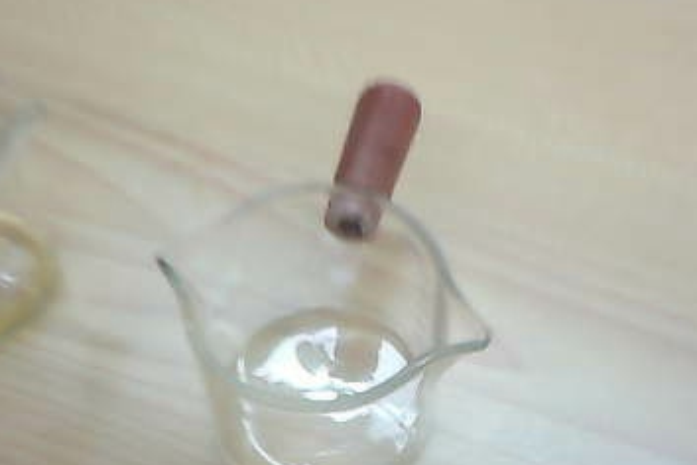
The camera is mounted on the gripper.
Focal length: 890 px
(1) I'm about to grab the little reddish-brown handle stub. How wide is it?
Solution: 16 mm
